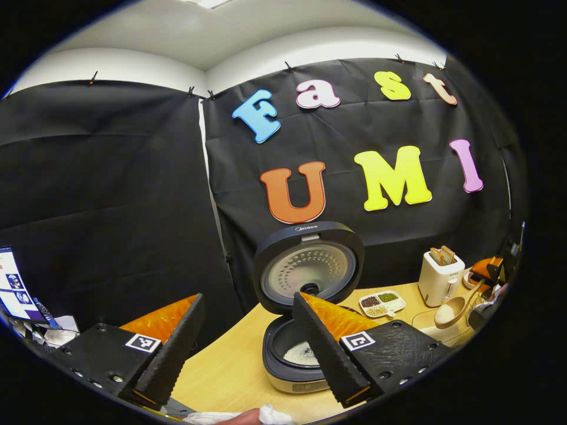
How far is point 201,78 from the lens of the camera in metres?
1.304

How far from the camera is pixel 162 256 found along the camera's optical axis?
0.679 metres

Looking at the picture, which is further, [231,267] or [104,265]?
[231,267]

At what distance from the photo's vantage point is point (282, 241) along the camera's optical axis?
0.300m

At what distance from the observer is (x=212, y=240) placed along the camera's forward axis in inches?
36.31

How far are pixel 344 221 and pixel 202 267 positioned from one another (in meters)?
0.718

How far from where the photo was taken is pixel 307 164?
0.852 meters

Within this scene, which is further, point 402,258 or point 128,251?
point 402,258

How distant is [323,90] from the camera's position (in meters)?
0.785

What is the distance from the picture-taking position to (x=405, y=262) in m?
0.674

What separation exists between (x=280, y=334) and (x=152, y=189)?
0.802 m

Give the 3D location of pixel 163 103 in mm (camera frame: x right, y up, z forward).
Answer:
(-645, 717, 734)

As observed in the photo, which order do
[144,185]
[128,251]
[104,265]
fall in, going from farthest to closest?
1. [144,185]
2. [128,251]
3. [104,265]

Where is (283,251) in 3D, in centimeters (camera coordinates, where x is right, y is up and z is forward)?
(0.2, -7.4, 31.1)

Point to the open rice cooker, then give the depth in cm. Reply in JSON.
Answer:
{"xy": [308, 266], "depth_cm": 35.0}

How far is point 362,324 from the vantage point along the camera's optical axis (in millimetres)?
90

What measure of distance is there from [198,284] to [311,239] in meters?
0.763

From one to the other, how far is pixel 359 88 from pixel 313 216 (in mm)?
817
